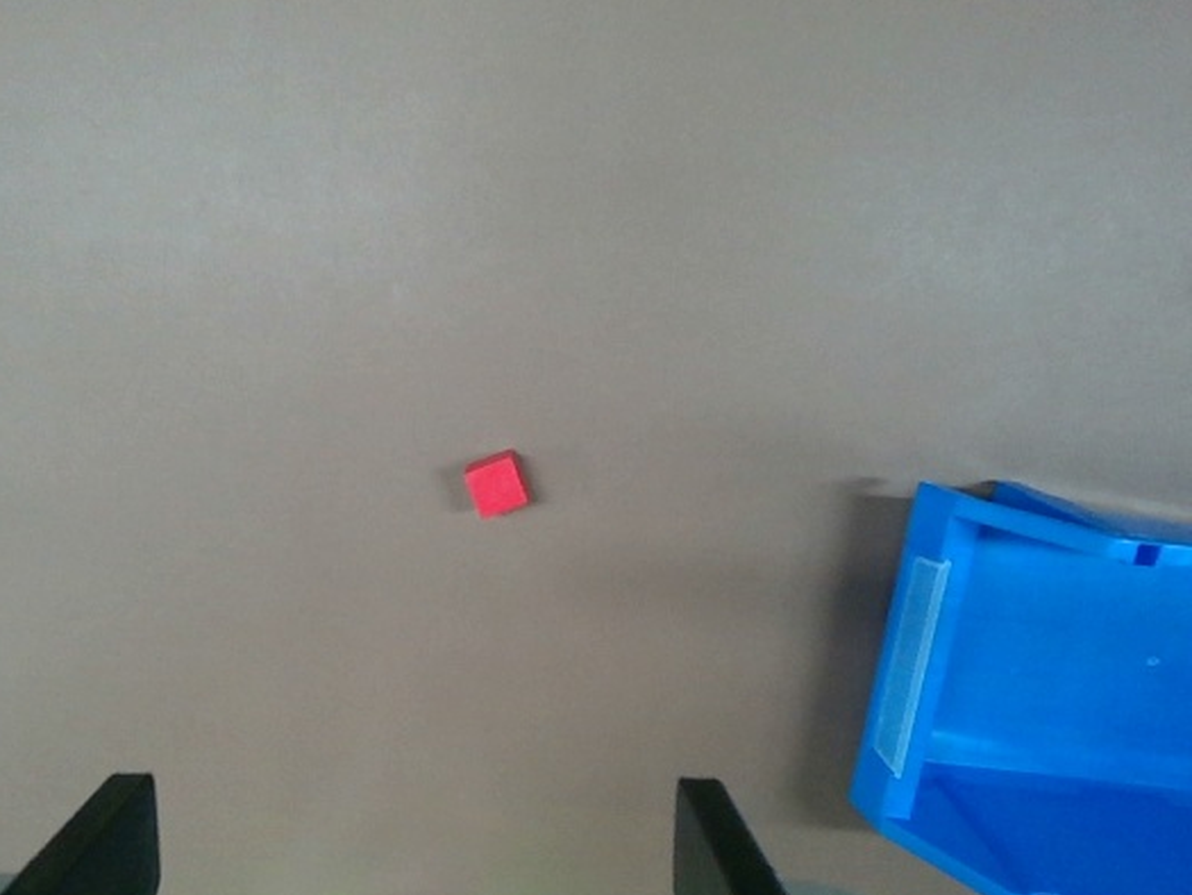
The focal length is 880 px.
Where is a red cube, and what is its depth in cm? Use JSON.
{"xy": [493, 480], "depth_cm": 61.1}
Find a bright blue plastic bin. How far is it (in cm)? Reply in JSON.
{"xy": [1027, 732], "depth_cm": 64.9}
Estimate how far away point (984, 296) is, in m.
0.589
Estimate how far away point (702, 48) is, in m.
0.567
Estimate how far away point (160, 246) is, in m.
0.621
